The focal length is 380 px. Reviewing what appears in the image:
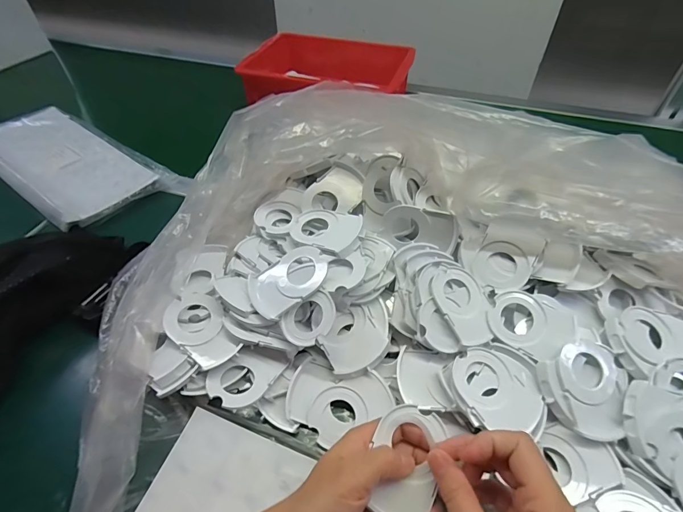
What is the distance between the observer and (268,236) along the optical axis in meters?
0.412

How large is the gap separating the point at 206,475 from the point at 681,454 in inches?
14.75

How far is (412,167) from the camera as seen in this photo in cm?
42.3

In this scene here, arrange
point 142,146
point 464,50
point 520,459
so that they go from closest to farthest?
1. point 520,459
2. point 464,50
3. point 142,146

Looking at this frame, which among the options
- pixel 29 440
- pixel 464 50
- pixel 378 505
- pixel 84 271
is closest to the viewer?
pixel 378 505

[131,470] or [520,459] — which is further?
[131,470]

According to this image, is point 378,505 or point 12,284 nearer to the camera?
point 378,505

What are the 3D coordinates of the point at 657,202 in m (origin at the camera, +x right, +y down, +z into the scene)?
(0.286, -0.048, 0.342)

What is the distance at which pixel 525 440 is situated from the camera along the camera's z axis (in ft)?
0.779

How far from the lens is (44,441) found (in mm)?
371

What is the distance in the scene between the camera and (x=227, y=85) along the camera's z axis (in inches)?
59.89

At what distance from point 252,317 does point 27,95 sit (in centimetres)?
97.5

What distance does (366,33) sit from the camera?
3.545 feet

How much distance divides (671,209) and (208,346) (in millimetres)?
440

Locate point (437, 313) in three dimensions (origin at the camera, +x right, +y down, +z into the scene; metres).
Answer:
(0.091, 0.054, 0.355)

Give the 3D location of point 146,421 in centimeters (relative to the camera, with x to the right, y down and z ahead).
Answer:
(-17.3, 14.7, 33.7)

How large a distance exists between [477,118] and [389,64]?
473 millimetres

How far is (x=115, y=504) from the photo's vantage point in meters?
0.293

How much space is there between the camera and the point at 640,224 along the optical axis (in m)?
0.341

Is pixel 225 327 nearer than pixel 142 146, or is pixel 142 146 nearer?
pixel 225 327

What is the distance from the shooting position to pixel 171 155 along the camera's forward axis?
5.139 ft

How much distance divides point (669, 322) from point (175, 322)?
462mm

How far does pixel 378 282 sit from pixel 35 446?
1.213 feet
